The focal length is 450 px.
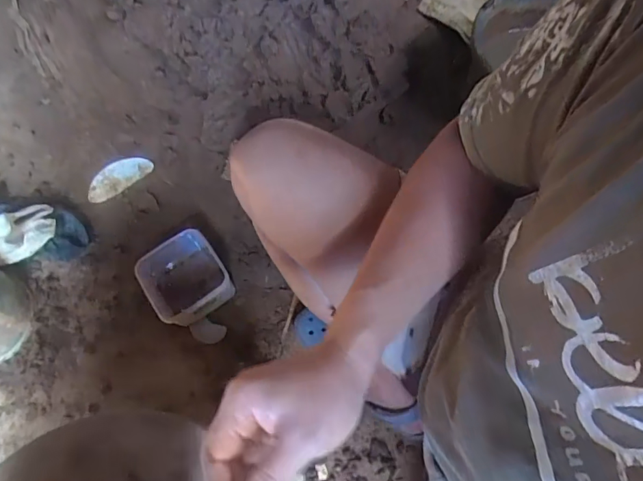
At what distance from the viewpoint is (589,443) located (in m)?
0.236

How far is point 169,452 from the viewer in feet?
1.682

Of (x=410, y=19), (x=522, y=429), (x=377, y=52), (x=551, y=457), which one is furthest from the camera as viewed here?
(x=410, y=19)

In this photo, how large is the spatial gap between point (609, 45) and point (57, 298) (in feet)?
2.940

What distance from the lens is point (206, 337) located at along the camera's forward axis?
81.4 cm

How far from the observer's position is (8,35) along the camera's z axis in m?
1.047

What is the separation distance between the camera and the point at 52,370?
78.6 cm

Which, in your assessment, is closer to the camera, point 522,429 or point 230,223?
point 522,429

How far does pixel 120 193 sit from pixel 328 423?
75.2cm

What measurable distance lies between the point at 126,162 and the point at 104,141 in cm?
8.4

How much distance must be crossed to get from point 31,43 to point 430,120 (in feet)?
3.002

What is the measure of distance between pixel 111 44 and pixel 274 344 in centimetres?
77.4

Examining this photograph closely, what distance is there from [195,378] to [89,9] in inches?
34.22

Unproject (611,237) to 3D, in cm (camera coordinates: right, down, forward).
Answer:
(13.8, -0.1, 21.5)

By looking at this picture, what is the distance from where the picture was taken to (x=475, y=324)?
37.5cm

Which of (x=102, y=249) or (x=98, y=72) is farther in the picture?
(x=98, y=72)

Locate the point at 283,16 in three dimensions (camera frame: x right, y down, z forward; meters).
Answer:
(-0.071, -0.422, 0.847)

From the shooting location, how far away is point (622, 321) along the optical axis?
0.210 m

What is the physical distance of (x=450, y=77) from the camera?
0.938 meters

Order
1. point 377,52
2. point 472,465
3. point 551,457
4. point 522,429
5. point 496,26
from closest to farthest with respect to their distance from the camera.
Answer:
point 551,457, point 522,429, point 472,465, point 496,26, point 377,52

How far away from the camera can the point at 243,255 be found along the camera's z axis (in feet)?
2.853

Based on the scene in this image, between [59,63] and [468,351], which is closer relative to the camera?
[468,351]

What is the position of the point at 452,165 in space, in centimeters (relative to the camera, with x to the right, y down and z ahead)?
(11.1, -6.4, 38.1)
